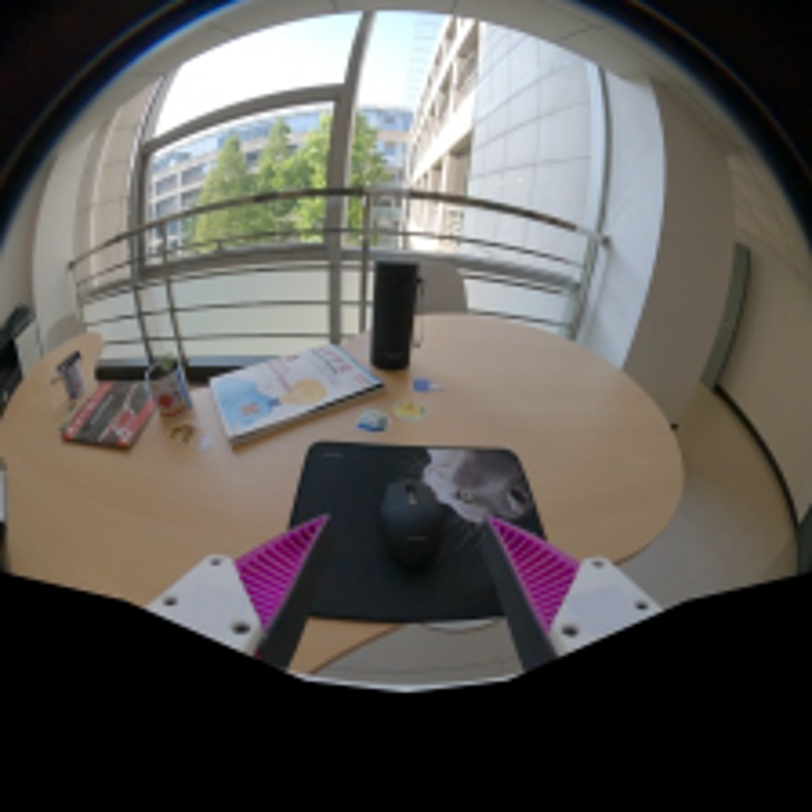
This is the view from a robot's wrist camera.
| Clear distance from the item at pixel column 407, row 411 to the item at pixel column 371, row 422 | 19 millimeters |
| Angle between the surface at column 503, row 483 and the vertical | 89° |
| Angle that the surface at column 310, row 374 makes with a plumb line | 89° |
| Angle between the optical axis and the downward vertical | 54° |
